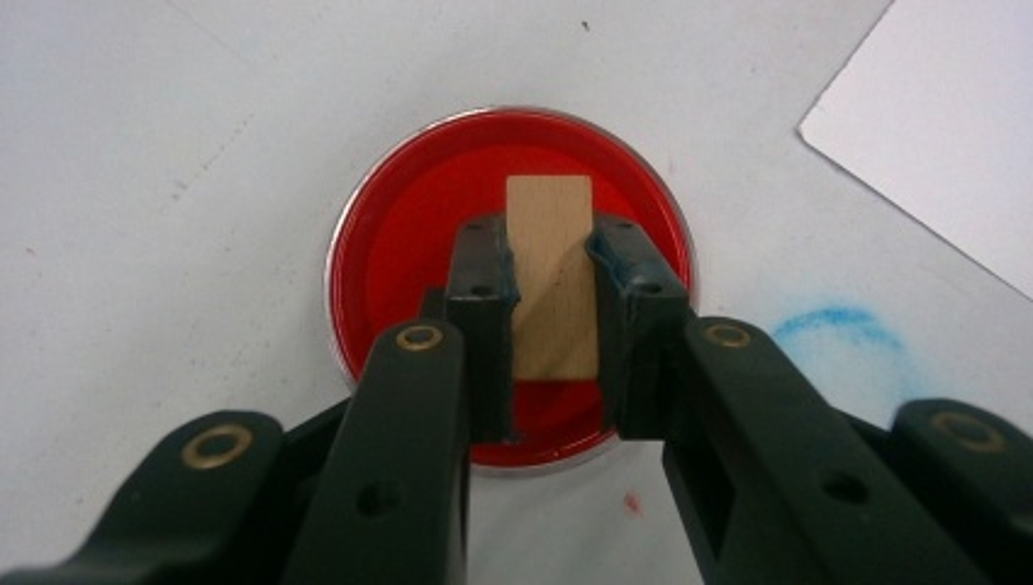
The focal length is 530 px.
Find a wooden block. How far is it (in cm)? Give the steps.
Pixel: (546, 201)
Opposite edges: (548, 177), (556, 379)
Size in the image = √((556 - 548)² + (379 - 177)²) = 202 px
Real size ≈ 3.9 cm
Depth = focal length · real size / size in the image = 530 · 3.9 / 202 = 10.2 cm
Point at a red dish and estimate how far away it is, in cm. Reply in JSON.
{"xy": [434, 184], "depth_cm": 11.7}
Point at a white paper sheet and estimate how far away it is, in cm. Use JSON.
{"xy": [919, 118], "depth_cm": 12.9}
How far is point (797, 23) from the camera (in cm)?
13.2
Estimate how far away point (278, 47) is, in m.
0.134
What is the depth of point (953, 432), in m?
0.062
